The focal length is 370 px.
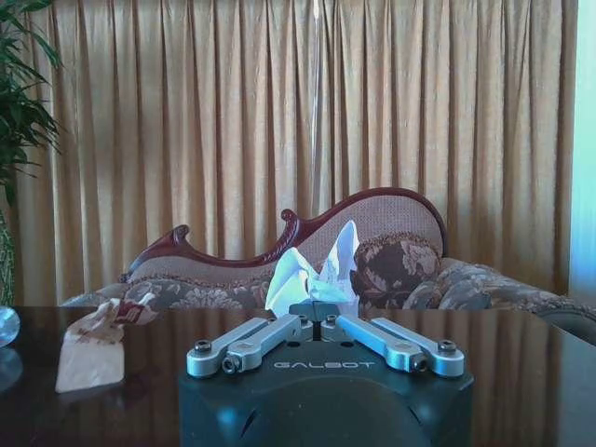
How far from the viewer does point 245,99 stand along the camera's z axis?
239.5 centimetres

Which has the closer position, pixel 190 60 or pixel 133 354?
pixel 133 354

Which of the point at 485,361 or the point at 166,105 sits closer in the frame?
the point at 485,361

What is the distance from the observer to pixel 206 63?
7.819 feet

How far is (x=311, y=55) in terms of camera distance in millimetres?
2354

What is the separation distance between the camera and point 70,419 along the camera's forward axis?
36.0 centimetres

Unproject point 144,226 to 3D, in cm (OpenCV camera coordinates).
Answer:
(-102.7, 0.5, 250.1)

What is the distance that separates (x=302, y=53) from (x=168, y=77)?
0.901m

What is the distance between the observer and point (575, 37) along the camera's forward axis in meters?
2.286

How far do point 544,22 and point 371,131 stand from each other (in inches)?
51.05

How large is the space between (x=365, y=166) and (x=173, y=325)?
6.632 feet

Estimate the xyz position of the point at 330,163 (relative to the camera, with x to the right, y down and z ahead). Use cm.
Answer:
(23.6, -41.1, 239.7)

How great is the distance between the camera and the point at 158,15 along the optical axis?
7.796ft

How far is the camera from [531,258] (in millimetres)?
2399

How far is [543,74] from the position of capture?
2337mm

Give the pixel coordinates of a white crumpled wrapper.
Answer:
(327, 290)

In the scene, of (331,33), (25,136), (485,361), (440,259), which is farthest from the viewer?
(331,33)

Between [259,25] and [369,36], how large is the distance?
0.721 metres
